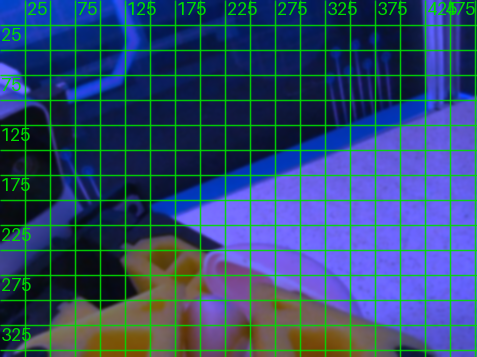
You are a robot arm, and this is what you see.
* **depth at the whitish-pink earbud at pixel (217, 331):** 80 mm
